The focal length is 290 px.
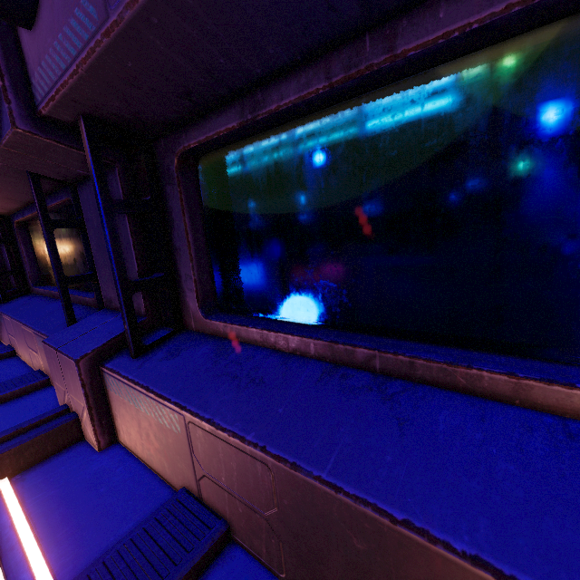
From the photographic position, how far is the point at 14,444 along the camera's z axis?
2.04m

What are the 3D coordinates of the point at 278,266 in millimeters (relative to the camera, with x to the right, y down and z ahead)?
(-71, -145, 1822)

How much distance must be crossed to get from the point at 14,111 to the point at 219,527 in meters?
2.61

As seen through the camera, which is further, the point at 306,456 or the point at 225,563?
the point at 225,563

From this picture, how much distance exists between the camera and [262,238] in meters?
1.85

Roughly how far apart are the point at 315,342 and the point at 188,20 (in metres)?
1.46

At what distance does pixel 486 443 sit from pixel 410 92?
52.9 inches

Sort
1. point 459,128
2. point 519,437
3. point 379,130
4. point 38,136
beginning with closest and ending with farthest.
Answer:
point 519,437 < point 459,128 < point 379,130 < point 38,136

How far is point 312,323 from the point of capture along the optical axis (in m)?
1.76

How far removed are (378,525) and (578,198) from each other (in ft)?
4.04

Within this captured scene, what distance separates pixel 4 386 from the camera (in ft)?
10.6

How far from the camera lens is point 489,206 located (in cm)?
111

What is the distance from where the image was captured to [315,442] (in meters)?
1.12

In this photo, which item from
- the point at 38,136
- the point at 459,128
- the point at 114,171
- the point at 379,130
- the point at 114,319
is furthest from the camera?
the point at 114,319

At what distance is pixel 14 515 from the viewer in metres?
1.71

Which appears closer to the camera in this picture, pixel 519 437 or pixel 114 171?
pixel 519 437

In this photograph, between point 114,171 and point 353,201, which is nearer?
point 353,201

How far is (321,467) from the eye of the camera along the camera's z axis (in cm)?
103

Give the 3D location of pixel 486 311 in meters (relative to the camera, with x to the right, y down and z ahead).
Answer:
(0.81, 0.09, 1.20)

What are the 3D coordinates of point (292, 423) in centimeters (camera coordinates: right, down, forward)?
(1, 57, 123)

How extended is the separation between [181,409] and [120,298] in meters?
0.96

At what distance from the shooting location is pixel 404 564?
0.85 meters

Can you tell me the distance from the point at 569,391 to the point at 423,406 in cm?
45
